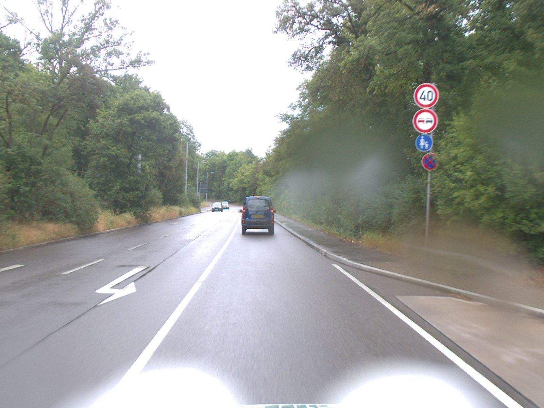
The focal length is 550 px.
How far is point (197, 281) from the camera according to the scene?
1079cm

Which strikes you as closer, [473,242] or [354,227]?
[473,242]

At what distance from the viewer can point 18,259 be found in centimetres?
1445

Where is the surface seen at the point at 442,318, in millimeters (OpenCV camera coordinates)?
(2324, 1489, 7464)

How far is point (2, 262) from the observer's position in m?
13.8

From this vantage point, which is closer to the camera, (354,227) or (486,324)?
(486,324)

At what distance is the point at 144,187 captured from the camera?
3442 centimetres

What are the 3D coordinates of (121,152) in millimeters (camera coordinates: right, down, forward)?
(-9144, -2965, 33551)

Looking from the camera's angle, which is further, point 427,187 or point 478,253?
point 427,187

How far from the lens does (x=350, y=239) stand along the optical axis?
862 inches

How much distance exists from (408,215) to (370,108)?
171 inches

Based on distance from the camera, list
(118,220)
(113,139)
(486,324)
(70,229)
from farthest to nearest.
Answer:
(113,139)
(118,220)
(70,229)
(486,324)

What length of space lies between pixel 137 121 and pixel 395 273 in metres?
24.9

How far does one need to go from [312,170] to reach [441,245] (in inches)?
1058

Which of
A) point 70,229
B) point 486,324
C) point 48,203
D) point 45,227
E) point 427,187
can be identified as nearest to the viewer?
point 486,324

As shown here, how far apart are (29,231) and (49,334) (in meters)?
12.7

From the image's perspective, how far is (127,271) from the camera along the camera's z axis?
40.1 feet

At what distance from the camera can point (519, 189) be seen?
34.8 feet

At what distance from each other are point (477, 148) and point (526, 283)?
3.46m

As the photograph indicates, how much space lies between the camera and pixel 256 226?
2621cm

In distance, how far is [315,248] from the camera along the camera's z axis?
735 inches

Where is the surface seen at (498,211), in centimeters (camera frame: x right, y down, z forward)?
(471, 15, 1136)

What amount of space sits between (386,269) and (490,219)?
7.99 ft
